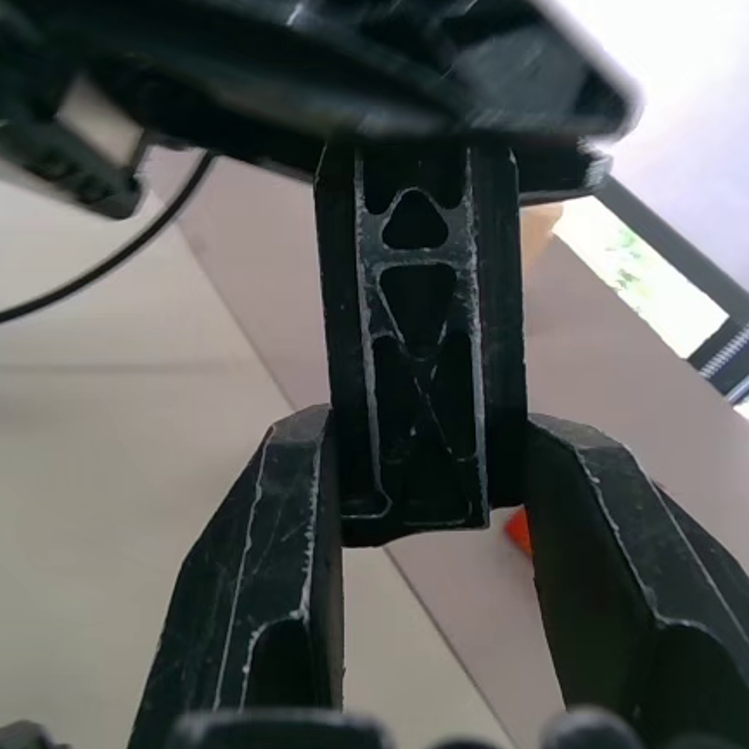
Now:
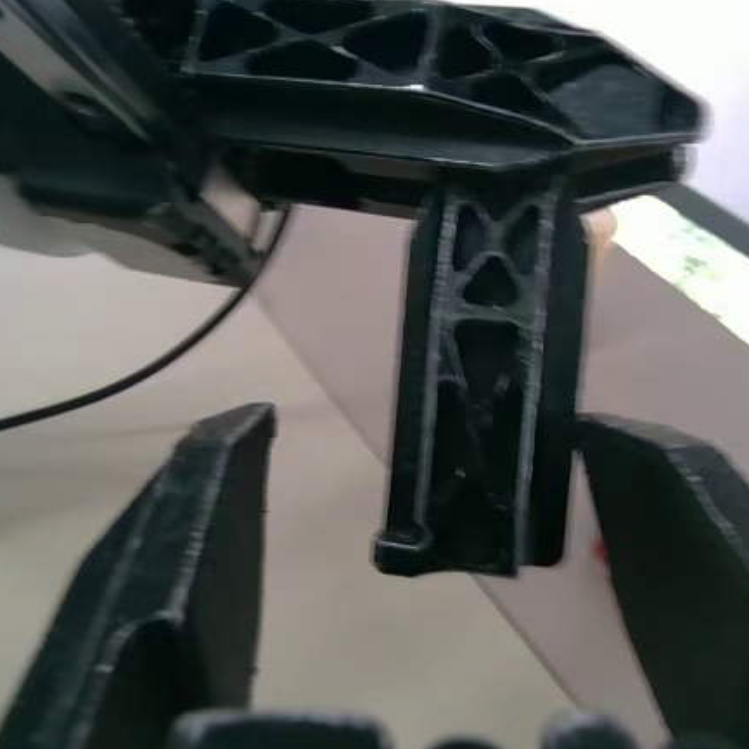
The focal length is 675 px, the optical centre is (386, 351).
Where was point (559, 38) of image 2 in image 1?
moved
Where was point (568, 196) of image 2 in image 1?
moved
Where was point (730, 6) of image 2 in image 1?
[690, 24]
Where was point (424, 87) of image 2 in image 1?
moved
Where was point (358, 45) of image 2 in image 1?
moved
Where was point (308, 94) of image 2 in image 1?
moved
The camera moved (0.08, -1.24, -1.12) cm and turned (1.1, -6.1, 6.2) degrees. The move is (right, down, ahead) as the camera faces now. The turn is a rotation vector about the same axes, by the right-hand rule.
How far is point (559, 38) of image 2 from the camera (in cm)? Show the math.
In image 1: it moved, so can't triangulate
Depth by eye ~ 9.7 cm
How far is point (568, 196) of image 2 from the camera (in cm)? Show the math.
In image 1: it moved, so can't triangulate
Depth by eye ~ 9.7 cm
